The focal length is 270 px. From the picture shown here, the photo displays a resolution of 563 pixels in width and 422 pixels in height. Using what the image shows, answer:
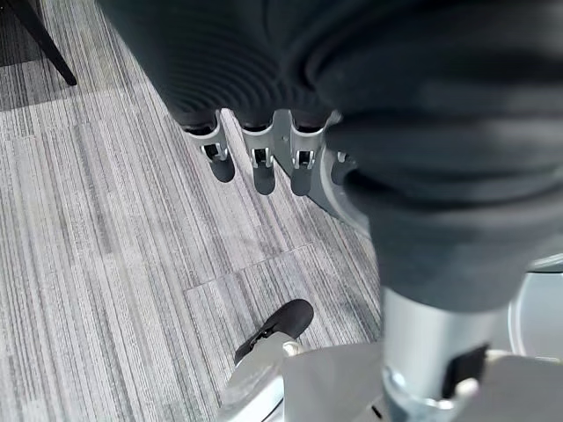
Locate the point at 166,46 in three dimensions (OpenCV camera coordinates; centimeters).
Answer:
(-2.9, -4.3, 6.6)

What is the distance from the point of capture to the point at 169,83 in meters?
0.083

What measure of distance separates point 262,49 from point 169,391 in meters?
0.582

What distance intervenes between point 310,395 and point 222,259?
429 mm

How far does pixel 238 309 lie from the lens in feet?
1.814

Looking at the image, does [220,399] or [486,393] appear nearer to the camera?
[486,393]

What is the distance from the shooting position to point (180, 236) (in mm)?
579

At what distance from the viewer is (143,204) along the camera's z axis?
588 mm

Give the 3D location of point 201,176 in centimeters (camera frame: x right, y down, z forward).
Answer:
(-19.5, -11.4, 62.9)

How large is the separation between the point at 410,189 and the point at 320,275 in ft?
1.815

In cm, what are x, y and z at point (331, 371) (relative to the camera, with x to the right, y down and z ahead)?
(3.0, 10.0, 19.1)

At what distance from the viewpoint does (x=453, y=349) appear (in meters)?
0.081

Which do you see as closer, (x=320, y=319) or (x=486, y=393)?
(x=486, y=393)

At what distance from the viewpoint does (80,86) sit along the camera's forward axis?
65.4 centimetres

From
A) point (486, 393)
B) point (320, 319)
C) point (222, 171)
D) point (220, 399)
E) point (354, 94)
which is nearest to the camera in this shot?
point (354, 94)

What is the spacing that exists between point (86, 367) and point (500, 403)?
60.3 centimetres

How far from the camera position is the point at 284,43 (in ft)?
0.202

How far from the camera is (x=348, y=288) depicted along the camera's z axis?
60.1 centimetres

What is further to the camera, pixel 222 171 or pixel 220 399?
pixel 220 399

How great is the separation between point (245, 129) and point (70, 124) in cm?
69.2

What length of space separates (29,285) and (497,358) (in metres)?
0.689

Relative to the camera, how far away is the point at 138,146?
627 mm

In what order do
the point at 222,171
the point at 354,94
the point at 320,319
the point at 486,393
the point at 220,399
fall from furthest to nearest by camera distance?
the point at 320,319, the point at 220,399, the point at 222,171, the point at 486,393, the point at 354,94
